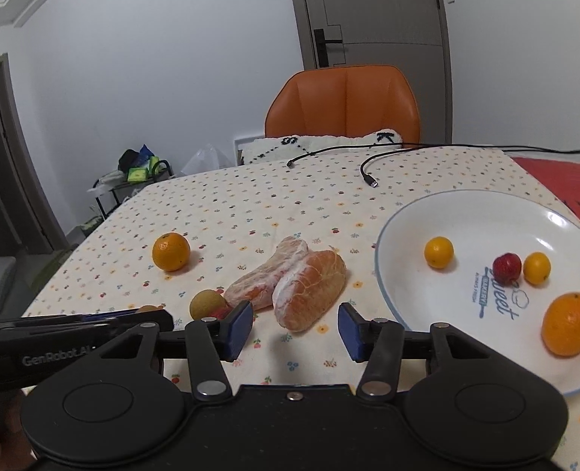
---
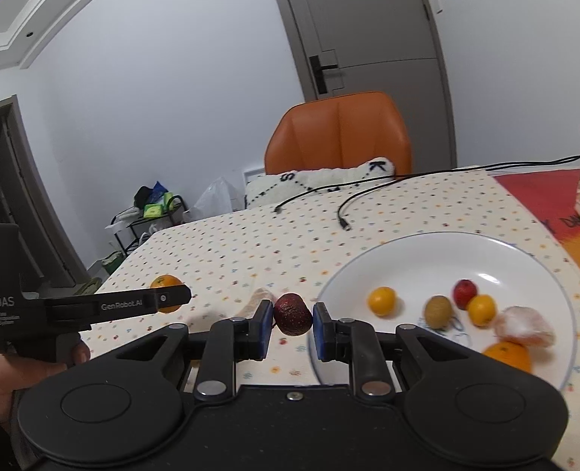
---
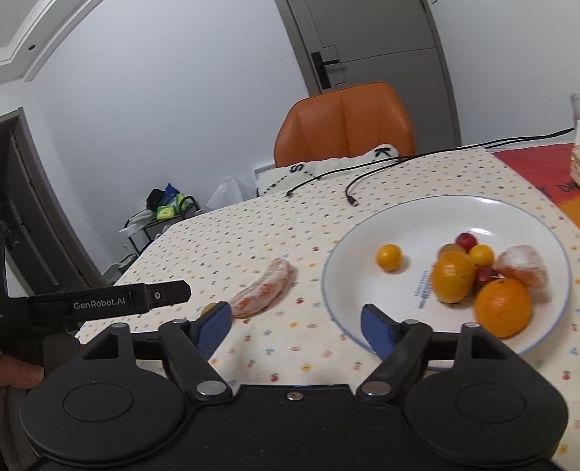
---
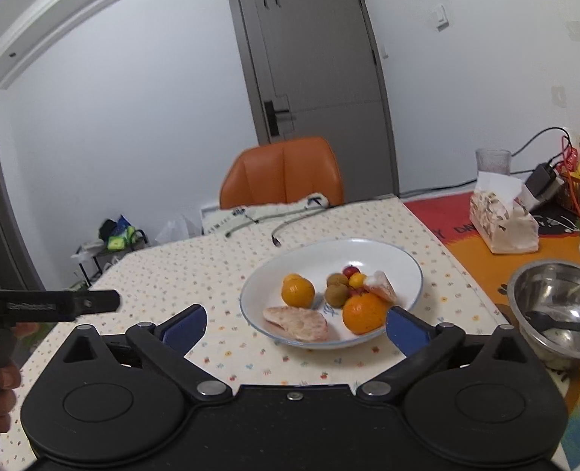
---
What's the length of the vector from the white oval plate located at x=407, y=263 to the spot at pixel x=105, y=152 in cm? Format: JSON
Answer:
{"value_cm": 216.7}
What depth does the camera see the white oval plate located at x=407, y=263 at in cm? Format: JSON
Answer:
{"value_cm": 31.4}
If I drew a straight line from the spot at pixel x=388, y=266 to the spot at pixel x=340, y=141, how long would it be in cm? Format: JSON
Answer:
{"value_cm": 156.3}
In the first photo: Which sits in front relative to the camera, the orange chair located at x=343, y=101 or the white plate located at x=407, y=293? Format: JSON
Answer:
{"value": "white plate"}
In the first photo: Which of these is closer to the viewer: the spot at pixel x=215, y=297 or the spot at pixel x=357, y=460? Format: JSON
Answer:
{"value": "spot at pixel x=357, y=460"}
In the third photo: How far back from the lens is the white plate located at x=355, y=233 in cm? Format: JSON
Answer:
{"value_cm": 27.1}
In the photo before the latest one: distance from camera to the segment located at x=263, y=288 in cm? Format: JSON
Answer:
{"value_cm": 27.2}
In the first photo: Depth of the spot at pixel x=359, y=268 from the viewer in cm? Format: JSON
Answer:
{"value_cm": 22.5}
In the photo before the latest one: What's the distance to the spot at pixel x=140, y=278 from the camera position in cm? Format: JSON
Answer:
{"value_cm": 44.0}
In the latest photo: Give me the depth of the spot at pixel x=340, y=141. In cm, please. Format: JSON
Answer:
{"value_cm": 174.4}
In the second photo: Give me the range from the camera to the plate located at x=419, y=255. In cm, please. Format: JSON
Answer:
{"value_cm": 25.1}
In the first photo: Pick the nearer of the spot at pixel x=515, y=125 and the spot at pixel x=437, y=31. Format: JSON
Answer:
{"value": "spot at pixel x=515, y=125"}
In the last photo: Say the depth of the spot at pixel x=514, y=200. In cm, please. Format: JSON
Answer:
{"value_cm": 31.2}
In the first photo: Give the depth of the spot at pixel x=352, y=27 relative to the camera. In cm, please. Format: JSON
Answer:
{"value_cm": 122.8}
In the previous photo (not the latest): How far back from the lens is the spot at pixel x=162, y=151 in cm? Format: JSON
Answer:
{"value_cm": 183.6}
